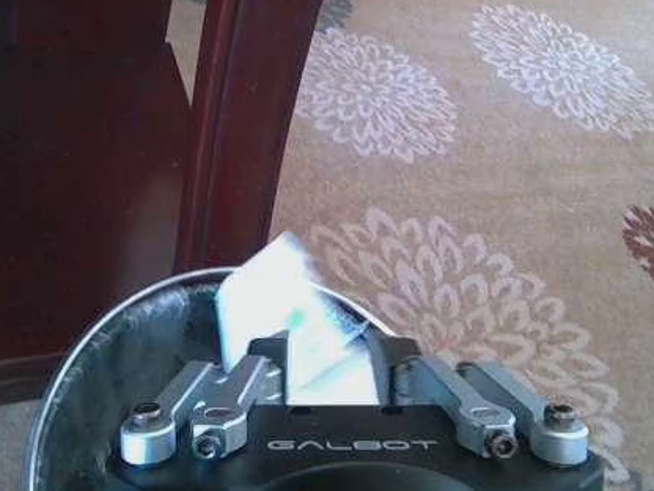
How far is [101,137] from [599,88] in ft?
3.460

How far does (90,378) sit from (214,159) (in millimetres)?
183

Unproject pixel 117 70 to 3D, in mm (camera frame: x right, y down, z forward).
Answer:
(-256, -214, 726)

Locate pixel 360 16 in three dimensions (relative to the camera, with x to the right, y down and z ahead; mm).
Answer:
(65, -443, 1166)

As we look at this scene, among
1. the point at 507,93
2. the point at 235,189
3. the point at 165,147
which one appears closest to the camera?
the point at 235,189

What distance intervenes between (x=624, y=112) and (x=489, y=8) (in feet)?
1.228

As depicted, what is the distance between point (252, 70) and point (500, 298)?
515mm

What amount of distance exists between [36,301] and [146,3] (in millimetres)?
393

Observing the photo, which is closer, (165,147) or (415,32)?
(165,147)

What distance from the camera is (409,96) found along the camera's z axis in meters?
1.036

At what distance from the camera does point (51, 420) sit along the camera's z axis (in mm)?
291

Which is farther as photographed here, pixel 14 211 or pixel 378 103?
pixel 378 103

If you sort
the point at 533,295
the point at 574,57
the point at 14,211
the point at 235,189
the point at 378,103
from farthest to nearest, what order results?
the point at 574,57 → the point at 378,103 → the point at 533,295 → the point at 14,211 → the point at 235,189

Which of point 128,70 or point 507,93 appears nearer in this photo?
point 128,70

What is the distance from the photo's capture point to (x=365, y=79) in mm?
1026

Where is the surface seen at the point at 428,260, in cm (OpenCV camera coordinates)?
(13.0, 1.8, 80.3)

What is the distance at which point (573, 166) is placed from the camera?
1.058 metres

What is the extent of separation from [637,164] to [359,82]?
53.7 centimetres

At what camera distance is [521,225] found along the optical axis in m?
0.910

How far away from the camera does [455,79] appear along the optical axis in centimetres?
111.9

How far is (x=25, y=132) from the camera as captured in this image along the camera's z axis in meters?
0.619

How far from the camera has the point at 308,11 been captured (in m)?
0.387

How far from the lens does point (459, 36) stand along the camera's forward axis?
1.240 m
